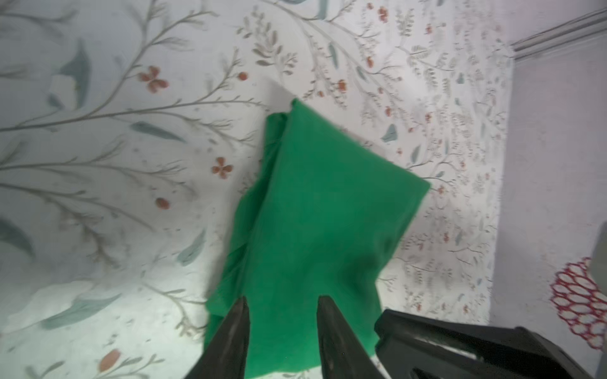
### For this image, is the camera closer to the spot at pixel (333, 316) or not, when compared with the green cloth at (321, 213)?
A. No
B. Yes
B. Yes

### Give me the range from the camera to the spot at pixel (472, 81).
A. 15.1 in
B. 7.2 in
A. 15.1 in

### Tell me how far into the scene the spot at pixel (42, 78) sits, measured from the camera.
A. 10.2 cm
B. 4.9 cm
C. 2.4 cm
A. 10.2 cm

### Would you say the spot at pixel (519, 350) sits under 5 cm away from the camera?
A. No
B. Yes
A. No

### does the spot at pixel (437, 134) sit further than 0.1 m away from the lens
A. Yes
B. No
A. Yes

